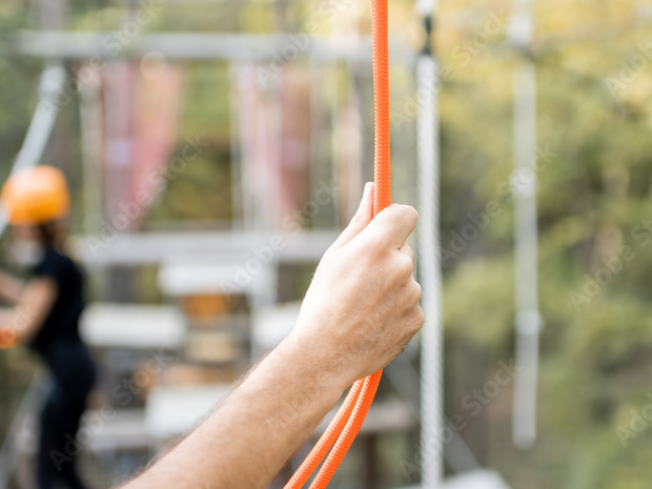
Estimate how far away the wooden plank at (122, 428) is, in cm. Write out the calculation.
Opposite edges: (78, 434), (146, 427)
Physical size ≈ 31.2 cm
Size in the image = √((146 − 78)² + (434 − 427)²) = 68 px
Focal length ≈ 710 px
Depth = focal length × physical size ÷ size in the image = 710 × 31.2 ÷ 68 = 325.8 cm
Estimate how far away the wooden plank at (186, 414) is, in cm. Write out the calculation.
Opposite edges: (148, 395), (229, 392)
Physical size ≈ 33.3 cm
Size in the image = √((229 − 148)² + (395 − 392)²) = 81 px
Depth = focal length × physical size ÷ size in the image = 710 × 33.3 ÷ 81 = 291.9 cm
